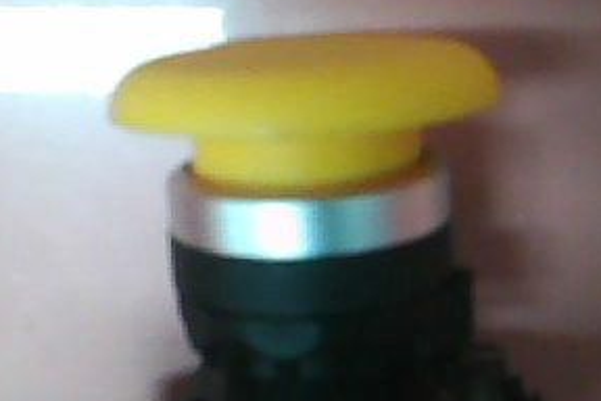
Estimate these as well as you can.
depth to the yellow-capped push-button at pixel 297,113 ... 9 centimeters
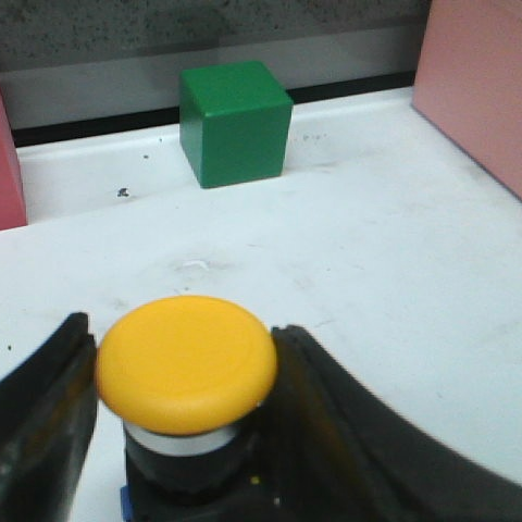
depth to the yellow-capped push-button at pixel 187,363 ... 10 centimeters
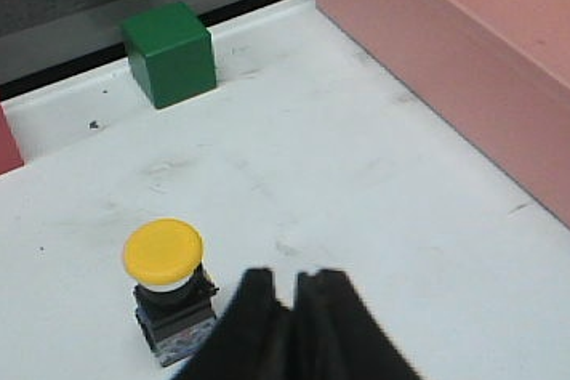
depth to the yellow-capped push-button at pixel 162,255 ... 37 centimeters
